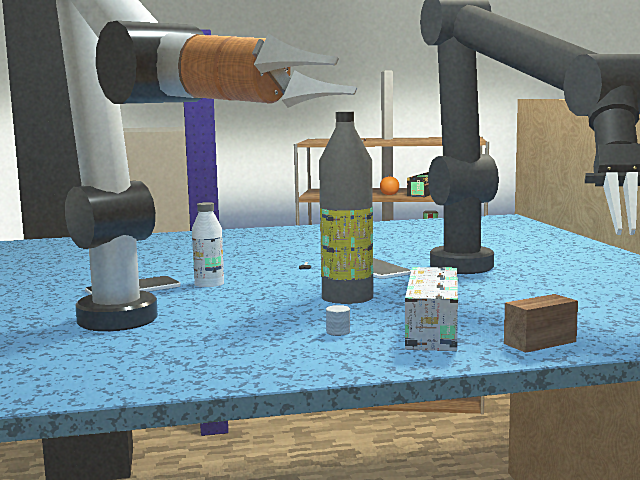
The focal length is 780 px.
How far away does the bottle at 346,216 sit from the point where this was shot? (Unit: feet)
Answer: 4.1 ft.
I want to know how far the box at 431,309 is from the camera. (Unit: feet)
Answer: Somewhere near 3.4 ft.
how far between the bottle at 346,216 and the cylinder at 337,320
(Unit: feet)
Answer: Around 0.7 ft, point to point.
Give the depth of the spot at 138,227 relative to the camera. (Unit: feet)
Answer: Roughly 3.9 ft from the viewpoint.
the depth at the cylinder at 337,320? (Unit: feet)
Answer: The depth is 3.7 ft.
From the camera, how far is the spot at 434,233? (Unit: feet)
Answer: That's 6.3 ft.
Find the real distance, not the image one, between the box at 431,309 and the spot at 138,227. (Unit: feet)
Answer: Roughly 1.5 ft in a straight line.
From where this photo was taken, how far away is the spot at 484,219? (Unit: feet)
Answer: Approximately 6.9 ft.
